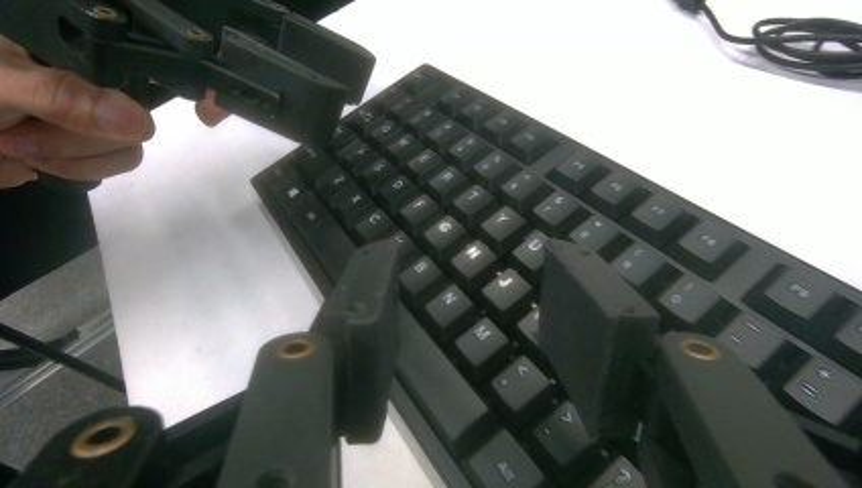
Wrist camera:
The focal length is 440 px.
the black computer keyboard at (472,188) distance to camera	191 mm
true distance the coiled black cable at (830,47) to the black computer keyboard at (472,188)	194 mm
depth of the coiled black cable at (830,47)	216 mm
